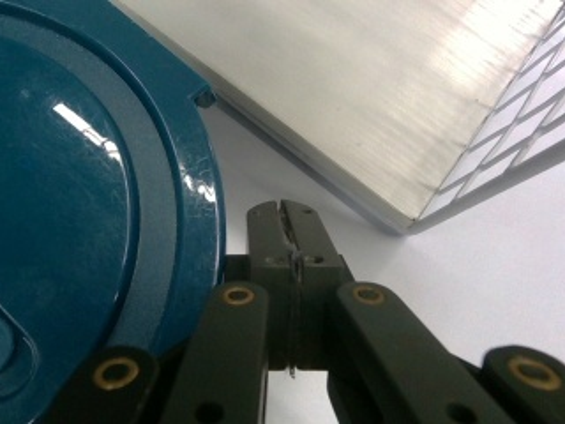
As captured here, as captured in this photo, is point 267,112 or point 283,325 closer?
point 283,325

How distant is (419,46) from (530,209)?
89mm

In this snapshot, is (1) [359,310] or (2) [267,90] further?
(2) [267,90]

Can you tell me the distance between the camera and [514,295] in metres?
0.170

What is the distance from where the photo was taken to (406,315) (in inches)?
2.67

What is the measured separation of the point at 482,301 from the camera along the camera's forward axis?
0.547ft

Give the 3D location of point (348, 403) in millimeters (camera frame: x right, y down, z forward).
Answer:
(12, 34, 69)

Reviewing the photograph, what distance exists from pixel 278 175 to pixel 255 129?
0.024 metres

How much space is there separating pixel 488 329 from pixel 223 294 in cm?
13.6

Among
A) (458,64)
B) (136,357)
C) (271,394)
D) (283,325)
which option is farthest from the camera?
(458,64)

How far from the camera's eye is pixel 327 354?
8.0cm

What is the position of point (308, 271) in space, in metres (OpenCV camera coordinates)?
(0.005, 0.012, 0.081)

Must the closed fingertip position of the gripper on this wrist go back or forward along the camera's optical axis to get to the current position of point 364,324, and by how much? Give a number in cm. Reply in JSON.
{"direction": "back", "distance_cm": 4.8}

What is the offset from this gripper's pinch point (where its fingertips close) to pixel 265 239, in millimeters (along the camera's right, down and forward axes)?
(-2, 0, -20)

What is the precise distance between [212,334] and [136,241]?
48 mm

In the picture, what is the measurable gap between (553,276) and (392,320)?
5.79 inches

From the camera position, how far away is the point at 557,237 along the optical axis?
18.1cm

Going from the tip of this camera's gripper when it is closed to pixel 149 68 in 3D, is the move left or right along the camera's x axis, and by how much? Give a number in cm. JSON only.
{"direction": "left", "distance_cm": 2.8}

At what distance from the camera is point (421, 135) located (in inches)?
6.59

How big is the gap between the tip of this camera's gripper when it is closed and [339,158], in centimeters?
5.9

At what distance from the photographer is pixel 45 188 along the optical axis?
0.098m

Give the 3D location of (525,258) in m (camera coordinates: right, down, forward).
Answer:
(0.104, 0.020, 0.176)

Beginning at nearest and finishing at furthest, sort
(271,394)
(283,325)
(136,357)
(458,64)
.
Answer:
(136,357) < (283,325) < (271,394) < (458,64)

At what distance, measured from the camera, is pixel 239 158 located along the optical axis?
16.8cm

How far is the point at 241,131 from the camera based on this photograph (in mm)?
172

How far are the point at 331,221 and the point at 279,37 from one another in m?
0.085

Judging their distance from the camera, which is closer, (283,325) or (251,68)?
(283,325)
